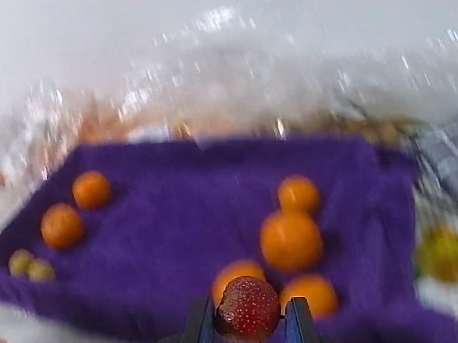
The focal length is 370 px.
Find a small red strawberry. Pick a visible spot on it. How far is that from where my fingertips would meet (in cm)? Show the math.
Where the fingertips would meet: at (252, 315), depth ≈ 12.9 cm
Small red strawberry: at (247, 315), depth ≈ 11.4 cm
Forward = object depth - fingertip depth = 11.4 - 12.9 = -1.5 cm
Right of the fingertips ≈ -0.2 cm
Down from the fingertips ≈ -0.4 cm
Distance = sqrt(forward^2 + right^2 + down^2) = sqrt((-1.5)^2 + (-0.2)^2 + (-0.4)^2) = 1.6 cm
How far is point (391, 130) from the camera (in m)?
0.368
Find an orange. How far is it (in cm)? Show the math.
Pixel: (290, 237)
Edges: (260, 242), (322, 242)
Size in the image = 322 - 260 = 62 px
Actual size ≈ 4.2 cm
Distance = focal length * actual size / size in the image = 370 * 4.2 / 62 = 25.1 cm
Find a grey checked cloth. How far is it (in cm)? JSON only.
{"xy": [453, 156], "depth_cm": 28.9}
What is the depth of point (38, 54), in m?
0.458
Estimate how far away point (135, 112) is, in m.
0.409
